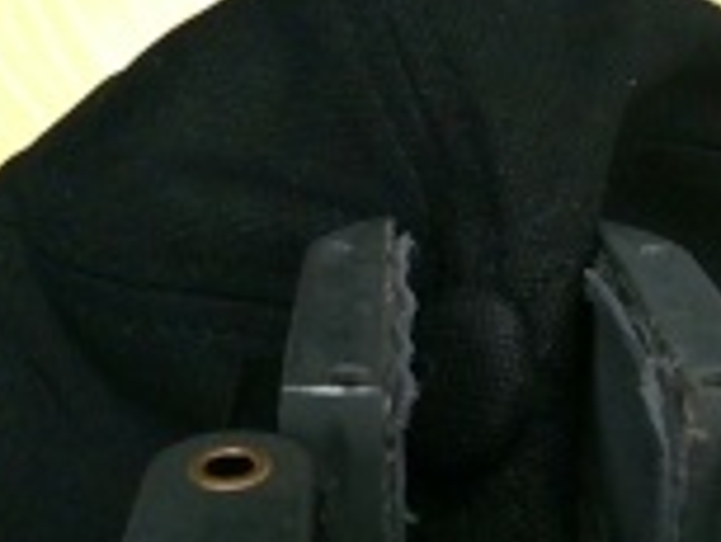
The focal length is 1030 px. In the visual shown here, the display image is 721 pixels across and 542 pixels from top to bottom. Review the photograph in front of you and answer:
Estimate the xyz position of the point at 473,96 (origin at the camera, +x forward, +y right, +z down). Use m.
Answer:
(0.112, 0.013, -0.019)

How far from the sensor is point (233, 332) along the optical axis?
4.77 inches

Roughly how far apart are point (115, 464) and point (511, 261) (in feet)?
0.186

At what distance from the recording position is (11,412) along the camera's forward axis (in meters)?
0.136

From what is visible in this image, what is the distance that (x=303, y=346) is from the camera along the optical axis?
0.275 feet

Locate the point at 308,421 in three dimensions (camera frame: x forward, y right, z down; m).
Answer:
(0.078, -0.004, 0.011)

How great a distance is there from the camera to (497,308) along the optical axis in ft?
0.319

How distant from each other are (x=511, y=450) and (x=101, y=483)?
0.179 ft

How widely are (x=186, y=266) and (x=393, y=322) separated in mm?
43

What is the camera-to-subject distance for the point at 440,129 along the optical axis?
11.3cm

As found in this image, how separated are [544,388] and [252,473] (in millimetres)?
35

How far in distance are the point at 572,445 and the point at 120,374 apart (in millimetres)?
59

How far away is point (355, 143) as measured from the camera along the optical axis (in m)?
0.118

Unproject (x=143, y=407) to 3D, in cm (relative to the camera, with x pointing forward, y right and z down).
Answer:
(12.8, -2.7, 1.7)

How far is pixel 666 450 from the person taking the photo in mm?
78

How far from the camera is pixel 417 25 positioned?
0.119m

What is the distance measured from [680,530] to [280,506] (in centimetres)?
3.1

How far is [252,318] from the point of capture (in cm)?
12.0
